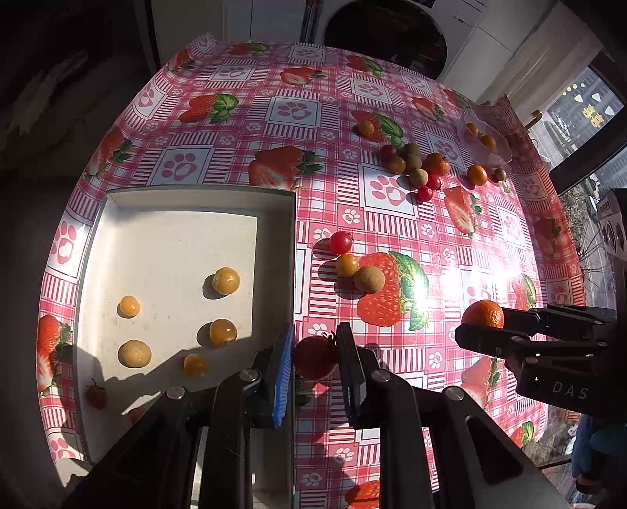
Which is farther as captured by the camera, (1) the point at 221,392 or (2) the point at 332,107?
(2) the point at 332,107

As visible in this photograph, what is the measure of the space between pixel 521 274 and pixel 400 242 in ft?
0.80

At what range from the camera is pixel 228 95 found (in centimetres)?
28.9

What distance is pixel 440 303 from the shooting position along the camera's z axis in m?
0.24

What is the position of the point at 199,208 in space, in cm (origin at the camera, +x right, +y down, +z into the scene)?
(-11.6, -5.9, 21.9)

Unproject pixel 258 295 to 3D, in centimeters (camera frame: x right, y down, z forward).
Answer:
(-5.0, 2.6, 21.0)

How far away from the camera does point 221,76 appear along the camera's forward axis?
1.001 feet

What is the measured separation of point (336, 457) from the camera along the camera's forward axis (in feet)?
0.58

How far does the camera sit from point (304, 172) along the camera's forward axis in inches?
10.32

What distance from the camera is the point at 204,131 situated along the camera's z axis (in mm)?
259

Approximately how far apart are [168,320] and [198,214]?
0.11 meters

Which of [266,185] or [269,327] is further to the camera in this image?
[266,185]

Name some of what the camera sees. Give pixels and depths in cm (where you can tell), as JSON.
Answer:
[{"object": "red cherry tomato", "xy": [315, 356], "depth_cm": 11.5}, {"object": "brown longan", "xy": [134, 353], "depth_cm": 15.1}, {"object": "washing machine", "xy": [392, 36]}, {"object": "clear glass dish", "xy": [486, 137]}]

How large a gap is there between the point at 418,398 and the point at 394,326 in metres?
0.16

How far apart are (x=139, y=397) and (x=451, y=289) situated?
350 mm

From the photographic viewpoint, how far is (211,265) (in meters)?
0.21

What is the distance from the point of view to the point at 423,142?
12.74 inches

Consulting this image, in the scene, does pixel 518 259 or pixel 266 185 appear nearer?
pixel 266 185
